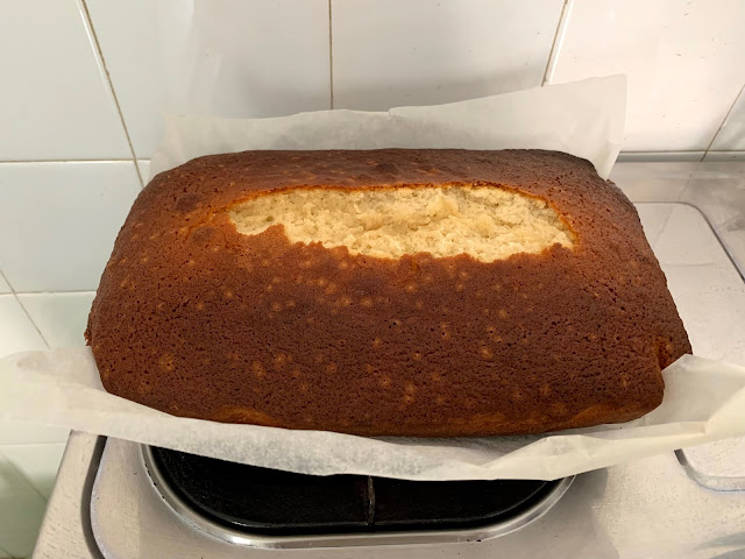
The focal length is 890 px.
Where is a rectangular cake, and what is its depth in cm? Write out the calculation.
Location: (384, 294)
Edge pixels: (100, 289), (673, 303)
Size in pixels = sqrt((673 - 100)^2 + (303 - 289)^2) = 573 px
Actual size ≈ 29.7 cm
Depth = focal length * actual size / size in pixels = 890 * 29.7 / 573 = 46.1 cm
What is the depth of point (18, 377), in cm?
45.1
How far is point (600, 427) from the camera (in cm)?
47.4
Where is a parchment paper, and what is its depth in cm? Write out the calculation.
Location: (430, 125)
Edge pixels: (161, 146), (625, 111)
Size in pixels = sqrt((625 - 161)^2 + (146 - 111)^2) = 465 px
Actual size ≈ 28.6 cm
Depth = focal length * actual size / size in pixels = 890 * 28.6 / 465 = 54.7 cm
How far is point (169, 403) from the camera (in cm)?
45.5
